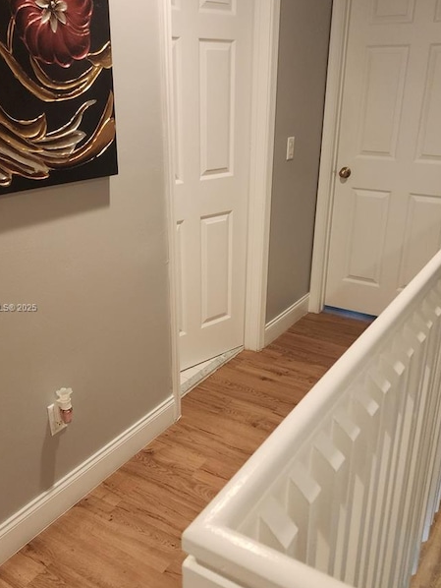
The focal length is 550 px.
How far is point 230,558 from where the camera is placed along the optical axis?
0.56 metres

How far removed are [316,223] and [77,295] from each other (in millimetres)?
2092

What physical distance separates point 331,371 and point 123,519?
134 cm

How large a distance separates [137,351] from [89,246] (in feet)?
1.69

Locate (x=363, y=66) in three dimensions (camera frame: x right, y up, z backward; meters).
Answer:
(0.83, 1.31, -3.19)

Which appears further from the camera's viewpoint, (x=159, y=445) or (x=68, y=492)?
(x=159, y=445)

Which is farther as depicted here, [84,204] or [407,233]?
[407,233]

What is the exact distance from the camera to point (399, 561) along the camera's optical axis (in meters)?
1.53

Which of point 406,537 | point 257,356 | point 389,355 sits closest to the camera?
point 389,355

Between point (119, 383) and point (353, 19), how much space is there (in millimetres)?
2435

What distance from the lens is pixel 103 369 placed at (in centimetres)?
200

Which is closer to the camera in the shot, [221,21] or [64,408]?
[64,408]

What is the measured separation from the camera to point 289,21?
272cm

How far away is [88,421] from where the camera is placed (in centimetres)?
198

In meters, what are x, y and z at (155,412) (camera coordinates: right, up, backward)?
(-0.28, -0.51, -2.34)

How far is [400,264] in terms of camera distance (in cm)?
342

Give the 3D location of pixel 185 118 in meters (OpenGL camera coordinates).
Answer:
(-0.16, 0.78, -2.45)

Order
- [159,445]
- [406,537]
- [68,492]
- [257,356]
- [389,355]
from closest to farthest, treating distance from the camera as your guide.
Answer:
[389,355]
[406,537]
[68,492]
[159,445]
[257,356]

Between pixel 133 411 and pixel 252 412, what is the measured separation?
634 mm

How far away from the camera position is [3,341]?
1.60 metres

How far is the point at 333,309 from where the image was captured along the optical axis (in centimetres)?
377

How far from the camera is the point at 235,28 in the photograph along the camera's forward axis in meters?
2.52

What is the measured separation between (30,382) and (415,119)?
8.40ft
